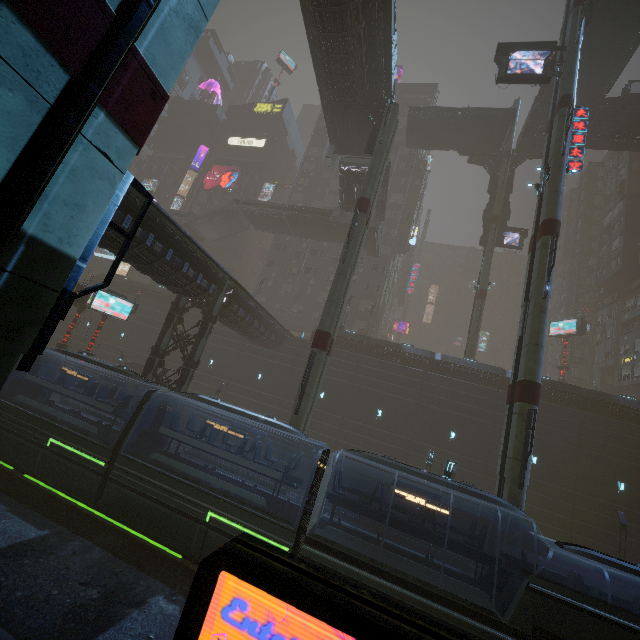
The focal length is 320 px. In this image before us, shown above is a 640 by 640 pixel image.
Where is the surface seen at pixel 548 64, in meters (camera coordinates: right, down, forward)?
(14.97, -16.74, 20.97)

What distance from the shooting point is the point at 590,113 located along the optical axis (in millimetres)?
32031

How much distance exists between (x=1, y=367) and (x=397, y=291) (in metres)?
61.9

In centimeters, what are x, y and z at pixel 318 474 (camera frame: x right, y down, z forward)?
(-6, 594, 1230)

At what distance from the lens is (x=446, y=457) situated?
2614 centimetres

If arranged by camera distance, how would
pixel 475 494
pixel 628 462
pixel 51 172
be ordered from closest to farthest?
pixel 51 172 < pixel 475 494 < pixel 628 462

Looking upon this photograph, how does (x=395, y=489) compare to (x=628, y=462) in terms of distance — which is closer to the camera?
(x=395, y=489)

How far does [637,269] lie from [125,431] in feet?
186

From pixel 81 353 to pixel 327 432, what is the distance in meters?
19.6

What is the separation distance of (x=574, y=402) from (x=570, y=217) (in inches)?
2136

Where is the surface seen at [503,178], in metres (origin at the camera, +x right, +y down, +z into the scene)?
(20.68, -15.95, 36.06)

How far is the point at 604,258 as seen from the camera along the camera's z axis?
4909 cm

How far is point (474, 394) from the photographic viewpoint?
27391mm

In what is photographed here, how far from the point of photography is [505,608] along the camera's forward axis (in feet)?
34.4

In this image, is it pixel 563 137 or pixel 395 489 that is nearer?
pixel 395 489

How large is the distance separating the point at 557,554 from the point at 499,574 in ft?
57.6

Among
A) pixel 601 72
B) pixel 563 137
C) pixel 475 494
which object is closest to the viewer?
pixel 475 494

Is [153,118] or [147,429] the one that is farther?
[147,429]

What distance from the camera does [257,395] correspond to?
31125mm

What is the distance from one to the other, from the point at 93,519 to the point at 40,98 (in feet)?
52.8

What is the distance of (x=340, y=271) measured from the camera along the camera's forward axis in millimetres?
18922

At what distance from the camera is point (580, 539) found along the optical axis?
22797 millimetres

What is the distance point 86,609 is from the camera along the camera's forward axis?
30.0ft
